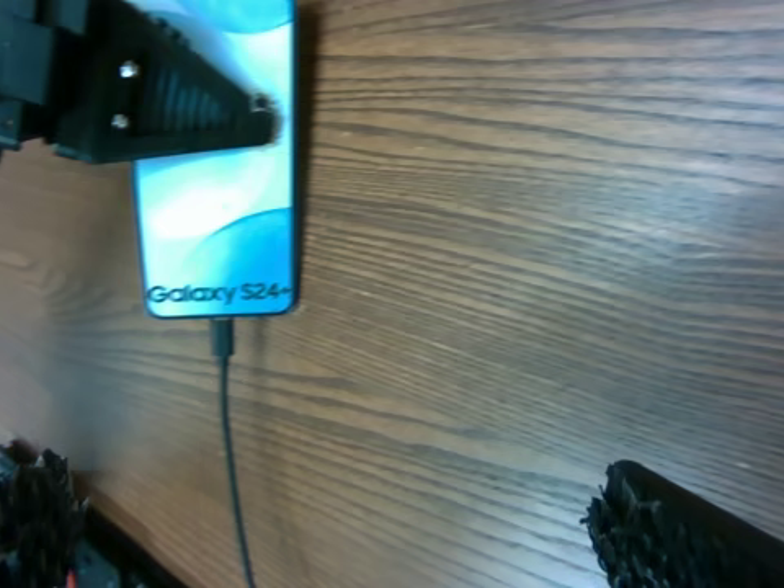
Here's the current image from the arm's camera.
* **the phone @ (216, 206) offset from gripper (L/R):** 6.5 centimeters to the left
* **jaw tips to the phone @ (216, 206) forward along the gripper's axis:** 17.9 centimeters
